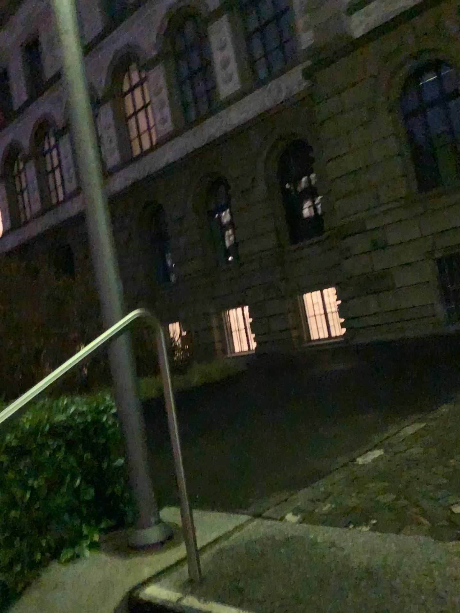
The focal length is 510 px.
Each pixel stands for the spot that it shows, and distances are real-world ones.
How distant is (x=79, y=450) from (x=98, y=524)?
37 centimetres

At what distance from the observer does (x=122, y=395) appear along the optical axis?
2.30 m

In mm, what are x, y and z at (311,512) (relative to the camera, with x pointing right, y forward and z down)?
(367, 2270, 946)

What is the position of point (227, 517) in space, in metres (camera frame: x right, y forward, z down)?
(-0.01, 2.41, 1.03)

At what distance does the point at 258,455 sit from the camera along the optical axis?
3.59 m

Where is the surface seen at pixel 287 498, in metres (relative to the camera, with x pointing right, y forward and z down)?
(0.29, 2.53, 0.98)

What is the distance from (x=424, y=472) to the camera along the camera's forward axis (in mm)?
2490

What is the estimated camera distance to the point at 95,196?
7.60ft

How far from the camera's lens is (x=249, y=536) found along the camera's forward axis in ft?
7.01

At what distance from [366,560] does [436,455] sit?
1148 mm

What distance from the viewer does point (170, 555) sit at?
82.3 inches

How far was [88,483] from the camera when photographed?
97.7 inches

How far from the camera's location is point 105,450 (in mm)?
2578

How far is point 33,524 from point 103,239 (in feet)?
4.27

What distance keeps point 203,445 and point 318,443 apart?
3.80ft

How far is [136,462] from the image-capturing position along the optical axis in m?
2.34
